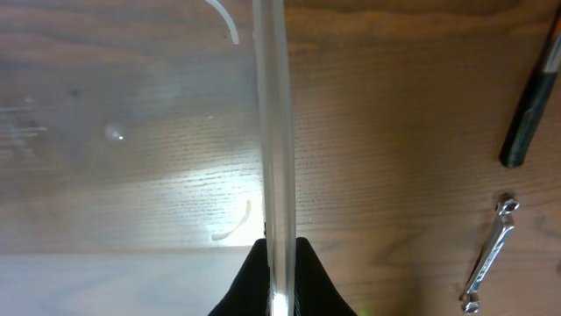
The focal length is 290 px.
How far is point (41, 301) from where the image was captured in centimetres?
26.8

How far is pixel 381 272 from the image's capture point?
0.305m

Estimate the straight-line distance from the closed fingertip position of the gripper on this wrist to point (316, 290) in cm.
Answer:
3.3

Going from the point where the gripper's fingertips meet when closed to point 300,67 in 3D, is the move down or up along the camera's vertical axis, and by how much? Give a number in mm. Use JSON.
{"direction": "up", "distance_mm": 96}

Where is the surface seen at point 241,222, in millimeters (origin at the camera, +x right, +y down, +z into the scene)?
(-32, 58, 251)

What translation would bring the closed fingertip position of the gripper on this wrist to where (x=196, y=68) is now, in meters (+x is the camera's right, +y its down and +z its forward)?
(-0.053, -0.093, 0.093)

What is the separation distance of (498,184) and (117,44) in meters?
0.335

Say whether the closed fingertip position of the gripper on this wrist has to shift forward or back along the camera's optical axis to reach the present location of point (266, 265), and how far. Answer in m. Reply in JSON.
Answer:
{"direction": "back", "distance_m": 0.018}

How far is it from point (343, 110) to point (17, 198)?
10.15 inches

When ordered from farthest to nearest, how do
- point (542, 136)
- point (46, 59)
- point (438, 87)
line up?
point (542, 136)
point (438, 87)
point (46, 59)

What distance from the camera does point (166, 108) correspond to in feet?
0.648

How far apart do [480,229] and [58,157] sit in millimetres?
387

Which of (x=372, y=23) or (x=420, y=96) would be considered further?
(x=420, y=96)

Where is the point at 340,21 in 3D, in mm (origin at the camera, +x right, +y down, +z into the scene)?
(41, -88, 184)

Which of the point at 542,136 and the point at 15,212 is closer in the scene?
the point at 15,212

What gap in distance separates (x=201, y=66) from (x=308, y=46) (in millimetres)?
72

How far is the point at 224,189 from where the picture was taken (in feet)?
0.765

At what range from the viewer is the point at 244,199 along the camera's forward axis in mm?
240

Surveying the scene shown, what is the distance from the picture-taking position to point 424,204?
0.873 feet

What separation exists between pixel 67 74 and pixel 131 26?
0.174 ft

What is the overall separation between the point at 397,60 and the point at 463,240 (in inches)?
8.40

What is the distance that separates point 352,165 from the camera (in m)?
0.237

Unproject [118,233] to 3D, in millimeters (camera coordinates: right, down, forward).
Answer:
(-136, 65, 242)

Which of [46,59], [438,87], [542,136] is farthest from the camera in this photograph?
[542,136]

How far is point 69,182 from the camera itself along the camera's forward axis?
0.215 m

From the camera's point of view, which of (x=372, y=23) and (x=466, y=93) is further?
(x=466, y=93)

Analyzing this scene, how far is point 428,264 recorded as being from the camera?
1.009 ft
